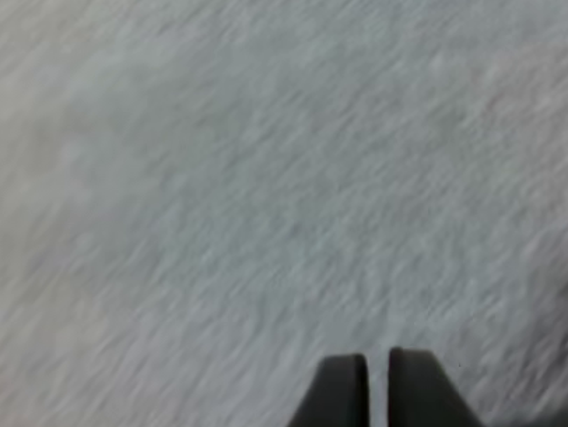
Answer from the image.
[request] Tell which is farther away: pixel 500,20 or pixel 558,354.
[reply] pixel 500,20
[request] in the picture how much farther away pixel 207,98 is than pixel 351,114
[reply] 1.5 in
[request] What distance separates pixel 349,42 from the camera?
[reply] 9.7 in
